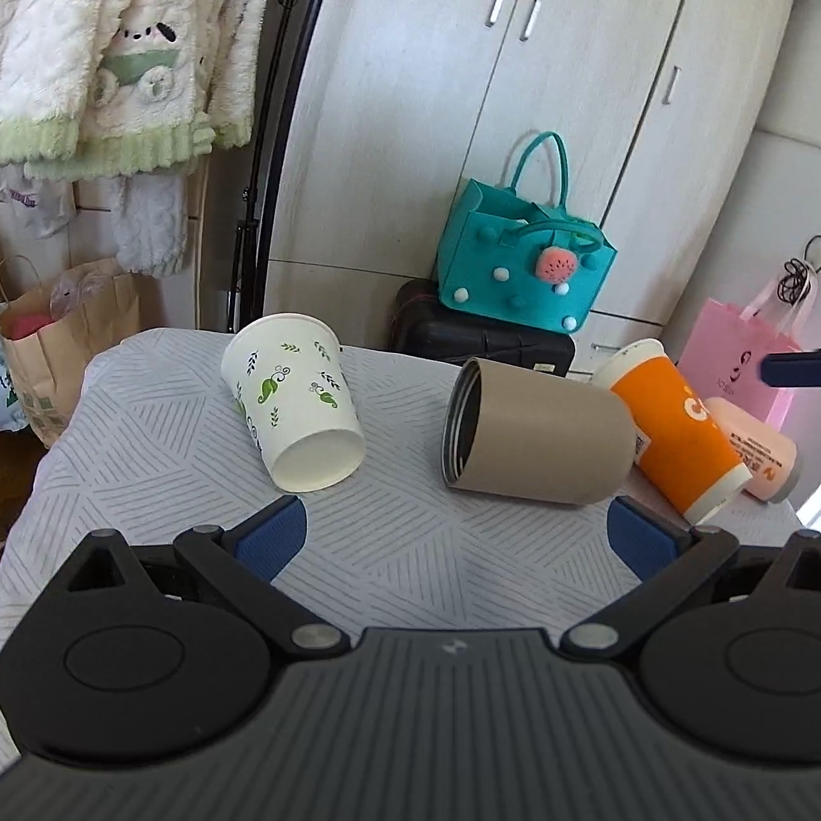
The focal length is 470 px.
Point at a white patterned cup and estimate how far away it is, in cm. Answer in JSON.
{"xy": [282, 374], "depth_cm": 22.8}
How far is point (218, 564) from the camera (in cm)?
7.7
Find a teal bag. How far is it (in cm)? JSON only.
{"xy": [514, 261], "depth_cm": 78.5}
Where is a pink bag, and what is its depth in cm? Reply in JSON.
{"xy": [728, 343], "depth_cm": 93.1}
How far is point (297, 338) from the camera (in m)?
0.245
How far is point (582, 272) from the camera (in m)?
0.822
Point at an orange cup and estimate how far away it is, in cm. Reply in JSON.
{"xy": [683, 451], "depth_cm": 30.4}
